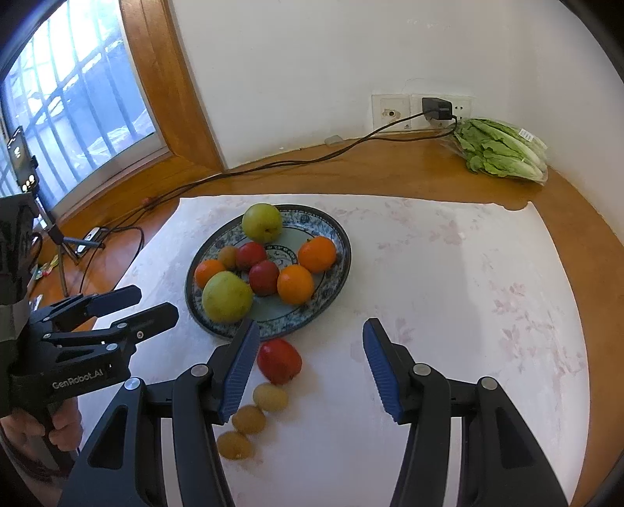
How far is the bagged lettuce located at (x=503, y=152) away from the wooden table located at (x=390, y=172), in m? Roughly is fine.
0.22 m

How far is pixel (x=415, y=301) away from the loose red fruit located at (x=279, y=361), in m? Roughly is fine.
0.13 m

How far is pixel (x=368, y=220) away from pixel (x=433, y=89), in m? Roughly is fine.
0.41 m

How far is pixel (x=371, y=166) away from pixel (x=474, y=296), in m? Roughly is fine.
0.27 m

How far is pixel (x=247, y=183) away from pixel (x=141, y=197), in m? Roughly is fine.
0.28 m

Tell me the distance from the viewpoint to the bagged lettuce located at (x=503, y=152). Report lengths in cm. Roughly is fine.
29 cm

